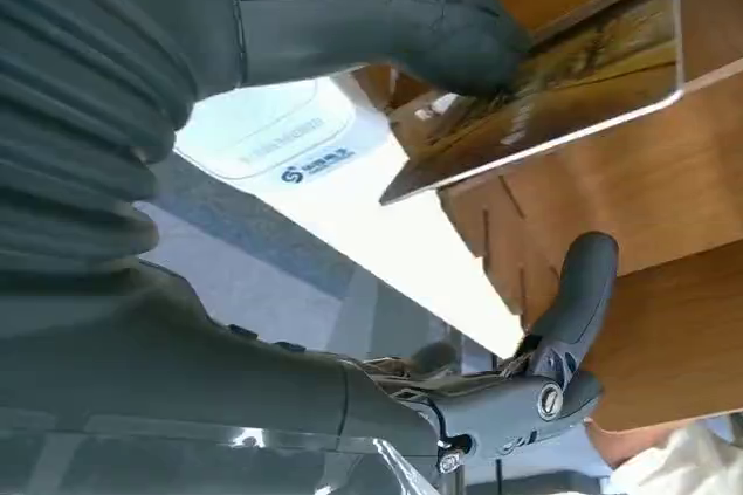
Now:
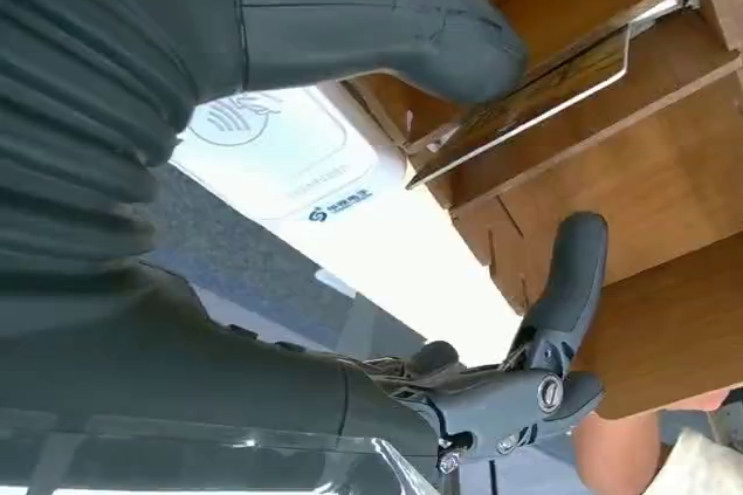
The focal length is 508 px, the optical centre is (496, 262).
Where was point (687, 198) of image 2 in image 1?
[716, 186]
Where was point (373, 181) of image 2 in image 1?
[352, 140]
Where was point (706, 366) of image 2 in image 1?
[720, 381]
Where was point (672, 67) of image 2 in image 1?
[729, 33]
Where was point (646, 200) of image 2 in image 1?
[669, 186]
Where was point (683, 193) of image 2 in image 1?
[713, 181]
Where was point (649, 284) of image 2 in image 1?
[662, 280]
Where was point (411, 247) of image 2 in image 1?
[398, 212]
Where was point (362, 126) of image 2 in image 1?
[342, 77]
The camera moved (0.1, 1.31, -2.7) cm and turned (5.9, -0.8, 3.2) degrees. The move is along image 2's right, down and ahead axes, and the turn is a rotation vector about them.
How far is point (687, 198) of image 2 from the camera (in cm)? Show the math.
Match in image 1: (716, 186)
Lens distortion: small
With the camera's turn undone = (716, 186) rotated by (-5.9, 0.8, -3.2) degrees = (719, 226)
Parallax in x = 719 - 687 = 32 px
Pixels from centre = 719 - 496 = 223 px
Depth = (focal length * move right - pixels from centre * move ahead) / parallax = (508 * 0.1 - 223 * (-2.7)) / 32 = (50.8 - (-602.1)) / 32 = 652.9 / 32 = 20.4 cm
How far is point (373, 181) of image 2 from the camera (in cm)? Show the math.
Match in image 1: (352, 140)
Lens distortion: small
With the camera's turn undone = (352, 140) rotated by (-5.9, 0.8, -3.2) degrees = (357, 202)
Parallax in y = 202 - 181 = 21 px
Pixels from centre = 202 - 262 = -60 px
Depth = (focal length * move down - pixels from centre * move ahead) / parallax = (508 * 1.31 - (-60) * (-2.7)) / 21 = (665.48 - 162) / 21 = 503.48 / 21 = 24.0 cm
